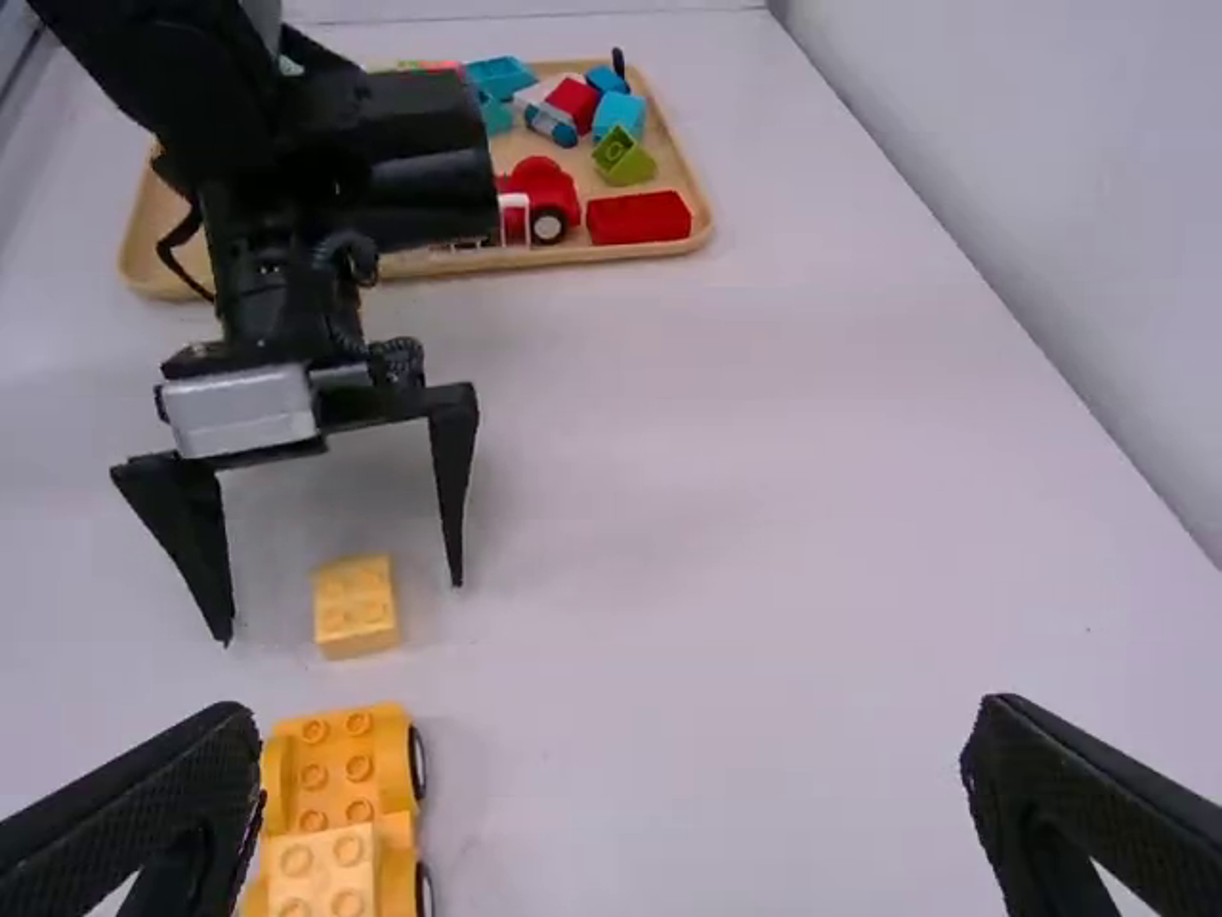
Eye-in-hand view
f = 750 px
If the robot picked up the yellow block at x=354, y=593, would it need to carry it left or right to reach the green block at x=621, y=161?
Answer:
right
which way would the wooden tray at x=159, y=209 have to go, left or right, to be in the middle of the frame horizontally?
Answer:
right
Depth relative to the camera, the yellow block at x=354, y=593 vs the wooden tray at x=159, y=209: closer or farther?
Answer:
closer
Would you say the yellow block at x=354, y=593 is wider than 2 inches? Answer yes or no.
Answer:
no
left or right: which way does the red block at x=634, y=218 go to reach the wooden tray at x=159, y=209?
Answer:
left
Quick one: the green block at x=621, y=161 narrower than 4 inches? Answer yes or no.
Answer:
yes
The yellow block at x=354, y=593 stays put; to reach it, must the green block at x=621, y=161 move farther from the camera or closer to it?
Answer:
closer
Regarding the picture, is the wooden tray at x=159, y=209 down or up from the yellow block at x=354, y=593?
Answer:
up
